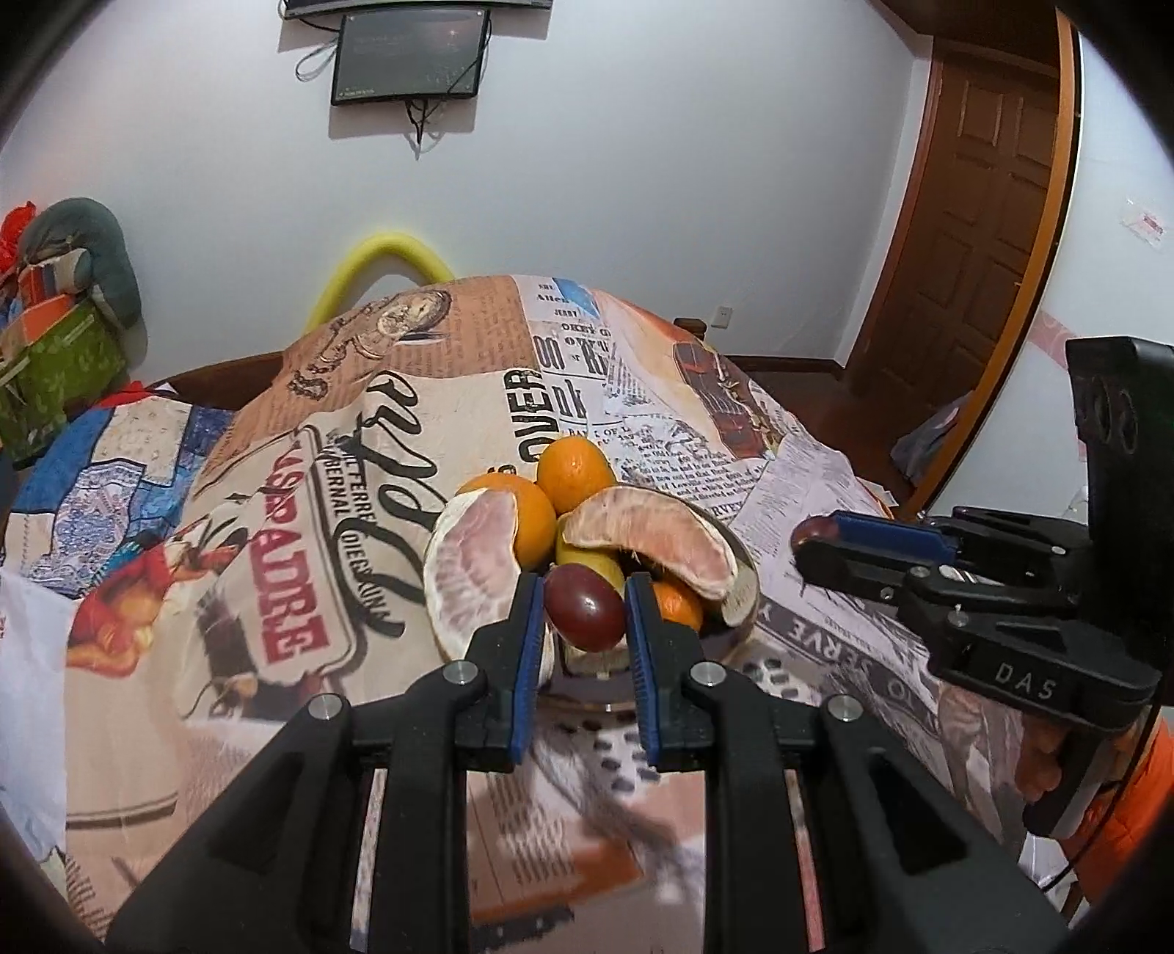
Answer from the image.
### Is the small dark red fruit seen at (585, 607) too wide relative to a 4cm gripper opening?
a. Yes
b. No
b. No

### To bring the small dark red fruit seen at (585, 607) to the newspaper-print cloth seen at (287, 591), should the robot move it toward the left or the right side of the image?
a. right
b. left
b. left

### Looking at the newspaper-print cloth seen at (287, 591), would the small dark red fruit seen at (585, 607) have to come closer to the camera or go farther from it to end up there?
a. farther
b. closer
a. farther

